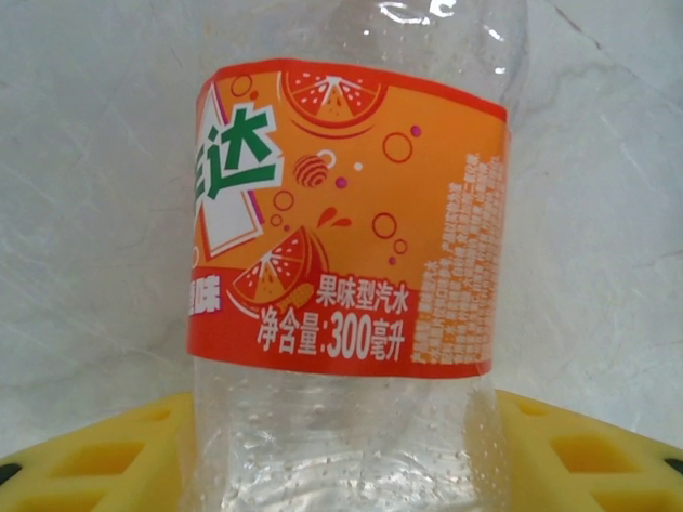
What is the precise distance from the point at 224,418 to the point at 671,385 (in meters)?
0.136

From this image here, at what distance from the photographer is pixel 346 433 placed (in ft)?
0.207

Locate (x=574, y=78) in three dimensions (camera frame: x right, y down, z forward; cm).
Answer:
(6.4, -4.9, 11.7)

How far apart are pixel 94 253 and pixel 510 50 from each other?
0.387 ft

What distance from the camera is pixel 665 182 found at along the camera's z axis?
0.408 ft

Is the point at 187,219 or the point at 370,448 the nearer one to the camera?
the point at 370,448

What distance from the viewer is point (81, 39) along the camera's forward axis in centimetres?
9.6

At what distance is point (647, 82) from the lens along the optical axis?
12.1cm

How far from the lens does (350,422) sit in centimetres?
6.3

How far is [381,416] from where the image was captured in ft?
0.207

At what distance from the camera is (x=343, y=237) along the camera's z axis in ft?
0.182

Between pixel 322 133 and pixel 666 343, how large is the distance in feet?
0.431

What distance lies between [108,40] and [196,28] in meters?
0.020

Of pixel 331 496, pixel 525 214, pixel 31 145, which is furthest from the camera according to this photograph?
pixel 525 214

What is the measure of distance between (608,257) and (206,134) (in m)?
0.116

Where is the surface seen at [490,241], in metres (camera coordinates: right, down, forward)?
(0.023, -0.002, 0.065)

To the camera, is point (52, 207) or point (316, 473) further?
point (52, 207)

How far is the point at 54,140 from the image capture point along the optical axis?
0.097 meters

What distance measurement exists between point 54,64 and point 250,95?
0.070 meters

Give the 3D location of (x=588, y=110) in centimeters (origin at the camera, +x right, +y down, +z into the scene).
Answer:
(6.9, -4.1, 11.9)

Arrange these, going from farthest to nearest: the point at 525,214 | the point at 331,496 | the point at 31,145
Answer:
the point at 525,214, the point at 31,145, the point at 331,496

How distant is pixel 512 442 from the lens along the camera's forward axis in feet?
0.238

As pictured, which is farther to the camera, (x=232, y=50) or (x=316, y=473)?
(x=232, y=50)
